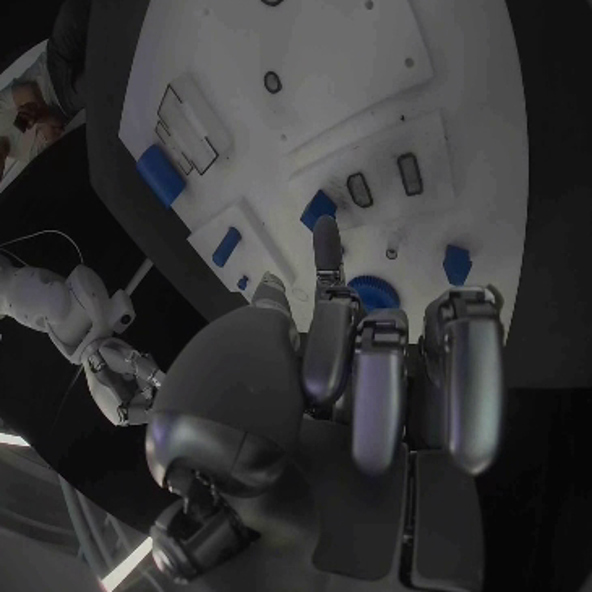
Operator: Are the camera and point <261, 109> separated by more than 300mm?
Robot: No
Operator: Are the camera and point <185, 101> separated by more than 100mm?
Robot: Yes
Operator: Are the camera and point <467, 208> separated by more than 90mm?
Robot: Yes
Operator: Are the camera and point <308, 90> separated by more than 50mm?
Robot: Yes
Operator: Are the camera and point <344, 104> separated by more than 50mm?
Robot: Yes
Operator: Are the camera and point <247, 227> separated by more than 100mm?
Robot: Yes
